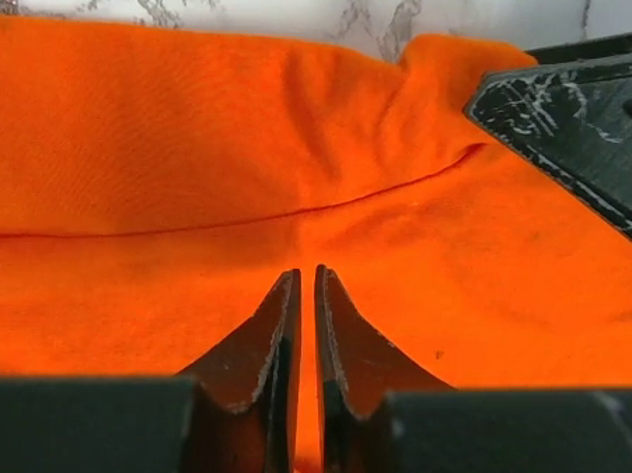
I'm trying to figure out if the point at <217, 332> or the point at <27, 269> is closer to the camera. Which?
point at <27, 269>
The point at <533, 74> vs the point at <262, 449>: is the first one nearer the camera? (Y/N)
N.
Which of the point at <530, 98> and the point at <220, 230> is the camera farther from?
point at <220, 230>
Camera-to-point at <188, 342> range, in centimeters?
17.0
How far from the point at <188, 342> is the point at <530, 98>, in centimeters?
11.9
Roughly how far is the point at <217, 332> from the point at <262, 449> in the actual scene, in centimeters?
10.0
